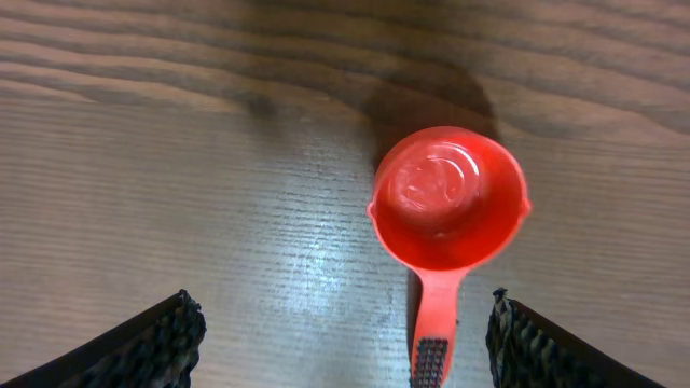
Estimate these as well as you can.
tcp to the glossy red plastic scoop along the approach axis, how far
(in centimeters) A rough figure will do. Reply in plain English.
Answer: Only counting the approach direction, the glossy red plastic scoop is forward of the fingertip plane by 8 centimeters.
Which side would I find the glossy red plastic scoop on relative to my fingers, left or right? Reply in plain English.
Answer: In this image, the glossy red plastic scoop sits on the gripper's right.
